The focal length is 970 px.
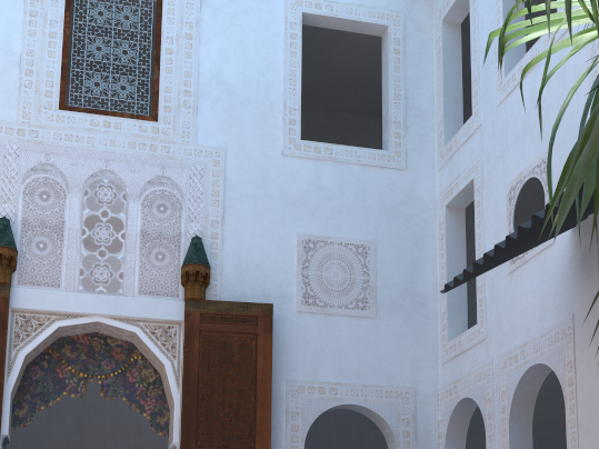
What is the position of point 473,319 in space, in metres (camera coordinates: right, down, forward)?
(1.68, 0.91, 9.40)

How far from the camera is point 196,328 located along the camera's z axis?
624 centimetres

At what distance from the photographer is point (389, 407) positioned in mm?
6452

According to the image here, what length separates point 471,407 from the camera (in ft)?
20.7

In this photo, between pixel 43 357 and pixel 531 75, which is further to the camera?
pixel 43 357

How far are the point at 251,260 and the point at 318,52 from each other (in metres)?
2.87

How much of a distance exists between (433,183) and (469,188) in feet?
1.76

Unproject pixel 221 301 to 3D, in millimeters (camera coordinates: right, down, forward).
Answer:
(-505, 498, 6335)

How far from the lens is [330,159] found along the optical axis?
7.00m

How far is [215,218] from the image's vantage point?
6632 millimetres

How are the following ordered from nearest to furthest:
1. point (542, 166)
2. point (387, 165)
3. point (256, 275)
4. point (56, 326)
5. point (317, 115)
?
1. point (542, 166)
2. point (56, 326)
3. point (256, 275)
4. point (387, 165)
5. point (317, 115)

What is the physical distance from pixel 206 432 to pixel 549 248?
2361 millimetres

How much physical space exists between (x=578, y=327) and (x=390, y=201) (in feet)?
7.63

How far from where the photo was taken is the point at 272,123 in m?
6.99

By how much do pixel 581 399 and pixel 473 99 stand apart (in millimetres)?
2513

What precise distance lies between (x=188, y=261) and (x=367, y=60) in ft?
11.0

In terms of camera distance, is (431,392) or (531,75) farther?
(431,392)

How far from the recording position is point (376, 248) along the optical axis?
685 centimetres

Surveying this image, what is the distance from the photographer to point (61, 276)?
6.23 metres

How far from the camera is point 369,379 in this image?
650cm

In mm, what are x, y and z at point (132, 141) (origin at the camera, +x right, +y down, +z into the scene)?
(-1106, -532, 6681)

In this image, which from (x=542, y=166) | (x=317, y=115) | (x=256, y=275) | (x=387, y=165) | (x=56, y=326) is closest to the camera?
(x=542, y=166)
